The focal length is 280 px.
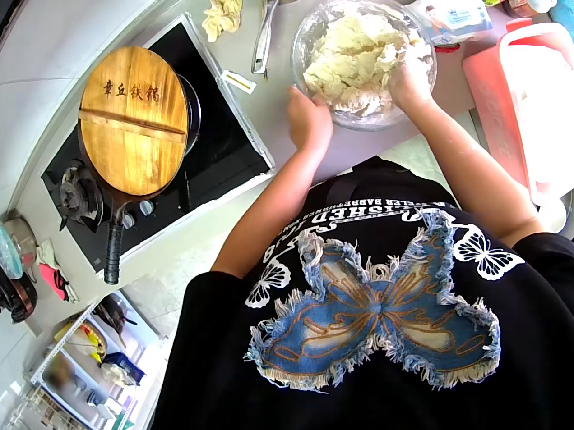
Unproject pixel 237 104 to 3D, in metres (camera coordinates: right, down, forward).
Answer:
(-0.116, -0.246, 0.585)

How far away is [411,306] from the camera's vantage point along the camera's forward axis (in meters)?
0.175

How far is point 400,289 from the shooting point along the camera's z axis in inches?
7.33

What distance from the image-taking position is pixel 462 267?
0.555 feet

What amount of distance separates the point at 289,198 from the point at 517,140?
1.451 feet

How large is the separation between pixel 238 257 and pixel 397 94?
0.316 meters

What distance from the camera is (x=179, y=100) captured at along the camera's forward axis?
17.15 inches

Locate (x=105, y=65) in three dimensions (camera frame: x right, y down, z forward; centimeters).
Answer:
(-39.2, -30.1, 42.4)

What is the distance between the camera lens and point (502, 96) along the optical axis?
36.2 centimetres

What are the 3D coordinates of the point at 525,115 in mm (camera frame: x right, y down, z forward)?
(426, -178, 337)

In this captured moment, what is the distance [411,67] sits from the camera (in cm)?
33.4

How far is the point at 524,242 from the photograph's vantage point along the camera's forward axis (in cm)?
20.8

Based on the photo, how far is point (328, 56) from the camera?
1.455 ft

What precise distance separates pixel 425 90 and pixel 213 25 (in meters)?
0.461

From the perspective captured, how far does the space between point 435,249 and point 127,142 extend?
564 mm

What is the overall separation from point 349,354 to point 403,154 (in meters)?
1.391

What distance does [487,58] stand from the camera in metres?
0.350
